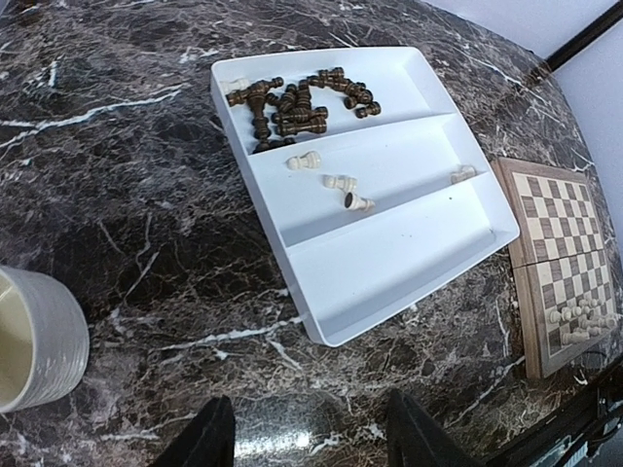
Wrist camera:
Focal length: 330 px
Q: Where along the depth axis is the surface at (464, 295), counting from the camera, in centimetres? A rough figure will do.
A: approximately 33 centimetres
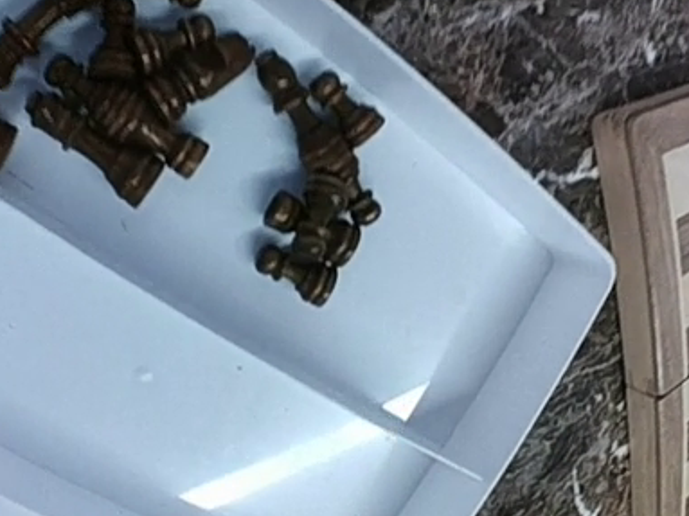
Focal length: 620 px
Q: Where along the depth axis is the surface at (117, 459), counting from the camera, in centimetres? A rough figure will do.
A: approximately 20 centimetres
